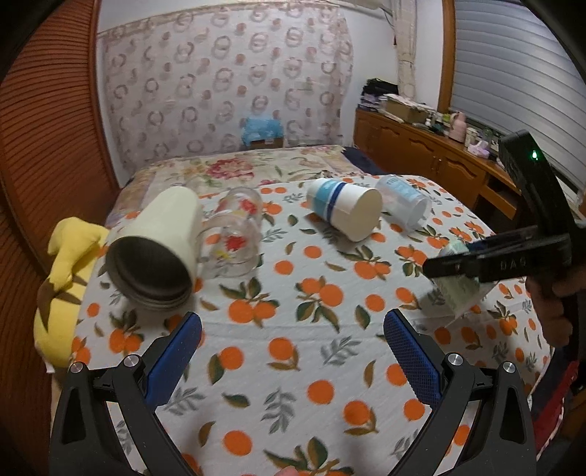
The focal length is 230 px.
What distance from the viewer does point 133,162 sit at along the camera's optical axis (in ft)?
5.420

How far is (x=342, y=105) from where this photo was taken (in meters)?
1.913

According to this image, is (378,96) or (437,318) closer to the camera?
(437,318)

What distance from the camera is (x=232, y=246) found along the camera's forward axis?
0.262 meters

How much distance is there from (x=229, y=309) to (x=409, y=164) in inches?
69.95

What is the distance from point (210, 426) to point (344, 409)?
103 millimetres

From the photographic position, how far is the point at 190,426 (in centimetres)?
11.9

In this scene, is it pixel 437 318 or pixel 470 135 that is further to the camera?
pixel 470 135

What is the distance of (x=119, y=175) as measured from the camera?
5.424 ft

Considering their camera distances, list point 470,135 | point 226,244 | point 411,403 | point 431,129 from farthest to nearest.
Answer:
point 431,129, point 470,135, point 226,244, point 411,403

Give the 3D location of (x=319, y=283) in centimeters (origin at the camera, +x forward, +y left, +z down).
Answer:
(23.1, -2.7, 3.6)

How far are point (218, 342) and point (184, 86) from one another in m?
2.106

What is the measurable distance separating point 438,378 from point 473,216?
17.79 inches

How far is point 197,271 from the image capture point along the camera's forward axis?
237 mm

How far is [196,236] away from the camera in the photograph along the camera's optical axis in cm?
20.8

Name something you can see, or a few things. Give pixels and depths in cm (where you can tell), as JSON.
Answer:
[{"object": "clear glass", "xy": [238, 234]}, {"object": "yellow plush toy", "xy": [62, 278]}, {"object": "floral cover", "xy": [238, 168], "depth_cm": 113.2}, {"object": "wooden cabinet", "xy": [421, 157], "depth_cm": 136.3}, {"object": "cream mug", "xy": [158, 249]}, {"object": "blue label", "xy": [402, 190], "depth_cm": 28.8}]

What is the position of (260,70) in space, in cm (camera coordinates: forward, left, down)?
(151.4, 28.1, -157.2)

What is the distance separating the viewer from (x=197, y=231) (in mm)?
217
